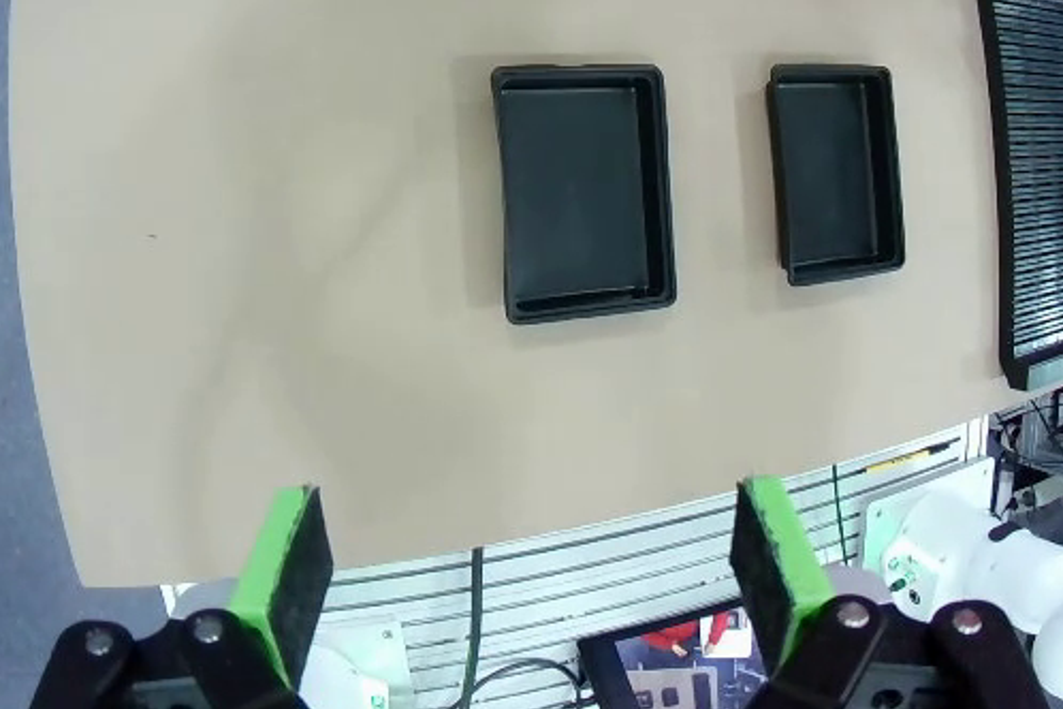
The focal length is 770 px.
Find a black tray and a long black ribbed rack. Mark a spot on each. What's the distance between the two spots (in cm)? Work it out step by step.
Black tray: at (583, 129), depth ~ 59.9 cm
Long black ribbed rack: at (1044, 167), depth ~ 73.1 cm
Difference in the image plane ~ 54.2 cm
Depth difference = 73.1 - 59.9 = 13.2 cm
Distance = sqrt(difference in the image plane**2 + depth difference**2) = sqrt(54.2**2 + 13.2**2) = 55.8 cm
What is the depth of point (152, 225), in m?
0.515
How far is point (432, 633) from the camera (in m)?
0.735
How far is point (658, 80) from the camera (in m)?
0.585
